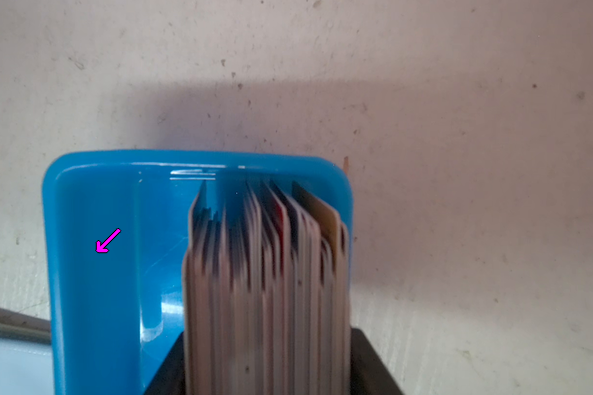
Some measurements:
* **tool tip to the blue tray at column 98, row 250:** 6.1 cm
